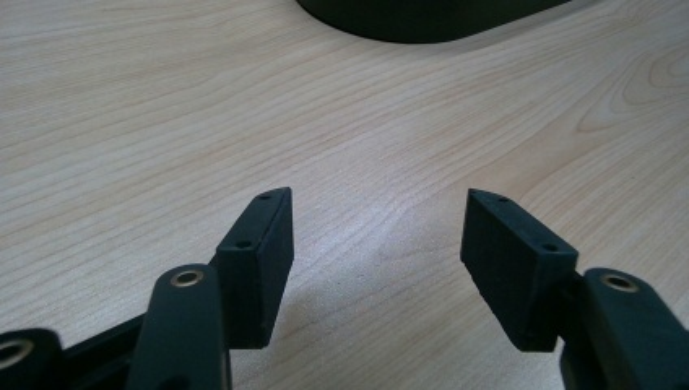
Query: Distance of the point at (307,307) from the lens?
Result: About 11.4 cm
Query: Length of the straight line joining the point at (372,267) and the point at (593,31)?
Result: About 24.3 cm
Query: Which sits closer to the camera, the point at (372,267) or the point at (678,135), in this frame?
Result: The point at (372,267)
